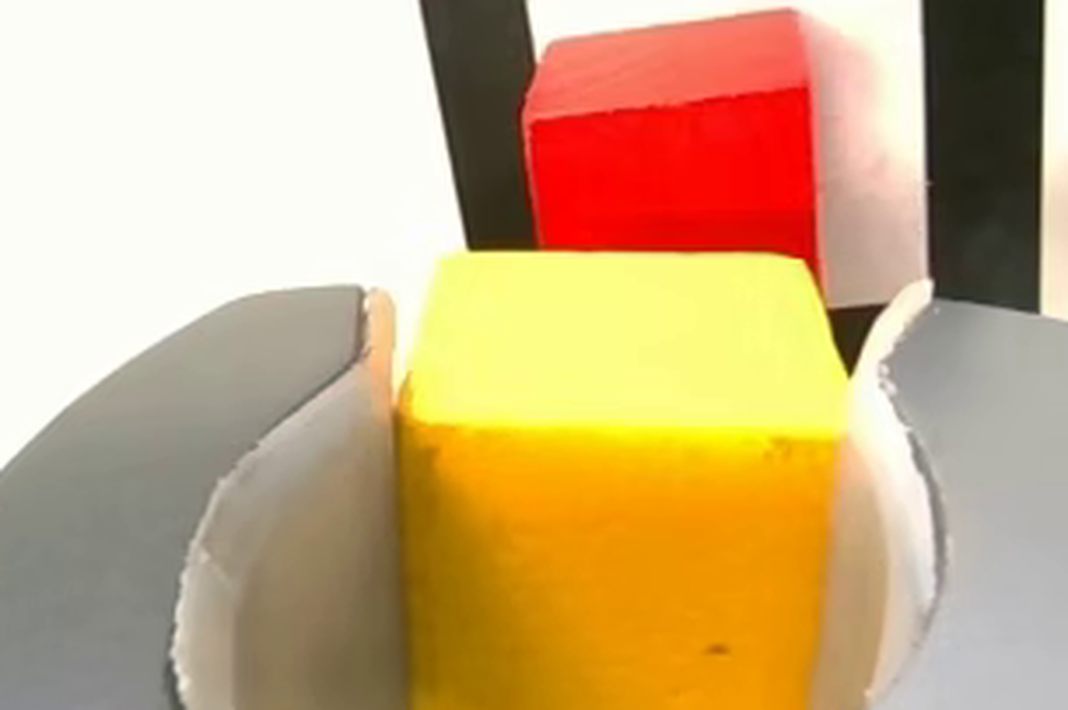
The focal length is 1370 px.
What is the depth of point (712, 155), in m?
0.194
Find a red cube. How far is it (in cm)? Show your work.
Pixel: (667, 138)
Edges: (528, 156), (811, 140)
Apparent span = sqrt((811 - 528)^2 + (156 - 140)^2) = 283 px
Physical span ≈ 4.0 cm
Depth = focal length * physical span / apparent span = 1370 * 4.0 / 283 = 19.4 cm
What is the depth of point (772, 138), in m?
0.191
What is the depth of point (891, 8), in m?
0.216
